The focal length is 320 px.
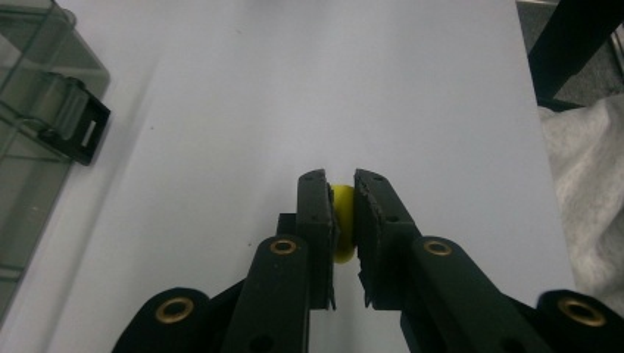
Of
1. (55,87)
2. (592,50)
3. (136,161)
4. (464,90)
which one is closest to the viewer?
(55,87)

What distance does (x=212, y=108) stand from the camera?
5.95 inches

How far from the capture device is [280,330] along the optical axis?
0.047 metres

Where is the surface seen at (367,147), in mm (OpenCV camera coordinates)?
(26, -13, 145)

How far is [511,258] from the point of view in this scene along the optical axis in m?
0.128

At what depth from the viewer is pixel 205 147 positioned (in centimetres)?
14.2

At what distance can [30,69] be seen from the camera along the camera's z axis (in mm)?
109

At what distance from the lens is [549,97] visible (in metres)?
0.401

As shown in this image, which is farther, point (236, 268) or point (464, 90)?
point (464, 90)

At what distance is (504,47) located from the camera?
17.3 centimetres

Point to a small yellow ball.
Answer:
(340, 221)

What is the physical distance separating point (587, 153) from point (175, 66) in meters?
0.274

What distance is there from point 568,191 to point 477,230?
14.2cm

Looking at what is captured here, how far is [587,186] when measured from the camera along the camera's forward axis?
0.709 ft

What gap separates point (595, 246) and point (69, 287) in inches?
11.41

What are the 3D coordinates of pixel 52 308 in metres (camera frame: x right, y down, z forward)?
(-0.094, 0.048, 0.115)

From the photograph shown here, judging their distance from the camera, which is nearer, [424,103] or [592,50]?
[424,103]

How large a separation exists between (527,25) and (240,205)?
135.3cm
